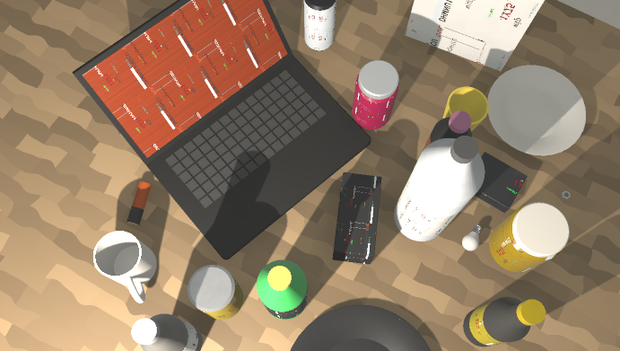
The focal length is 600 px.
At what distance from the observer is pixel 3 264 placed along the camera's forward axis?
0.978m

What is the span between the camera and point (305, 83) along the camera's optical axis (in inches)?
42.03

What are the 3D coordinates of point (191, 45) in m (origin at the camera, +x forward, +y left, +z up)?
(0.969, 0.188, 0.207)

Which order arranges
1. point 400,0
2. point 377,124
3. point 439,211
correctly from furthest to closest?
point 400,0
point 377,124
point 439,211

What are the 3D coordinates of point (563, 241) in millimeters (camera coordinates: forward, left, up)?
(859, -365, -94)

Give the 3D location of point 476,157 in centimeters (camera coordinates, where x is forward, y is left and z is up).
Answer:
(74.8, -20.8, 2.2)

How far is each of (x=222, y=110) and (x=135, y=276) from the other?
0.318 metres

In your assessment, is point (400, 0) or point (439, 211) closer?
point (439, 211)

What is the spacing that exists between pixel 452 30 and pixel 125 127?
57.1 cm

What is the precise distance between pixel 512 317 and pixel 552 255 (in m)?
0.156

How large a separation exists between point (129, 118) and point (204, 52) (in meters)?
0.159

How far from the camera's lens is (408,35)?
1.107 meters

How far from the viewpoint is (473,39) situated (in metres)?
1.039

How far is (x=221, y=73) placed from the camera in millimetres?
1021

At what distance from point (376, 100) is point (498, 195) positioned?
0.257 m

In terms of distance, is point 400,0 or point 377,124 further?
point 400,0

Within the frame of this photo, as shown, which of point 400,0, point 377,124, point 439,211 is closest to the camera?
point 439,211

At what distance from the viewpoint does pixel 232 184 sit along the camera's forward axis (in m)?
1.007

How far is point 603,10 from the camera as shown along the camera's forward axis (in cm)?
212.6

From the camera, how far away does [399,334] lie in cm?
92.9

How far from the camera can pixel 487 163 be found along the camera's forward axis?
3.290 feet

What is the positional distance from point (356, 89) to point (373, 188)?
160 mm
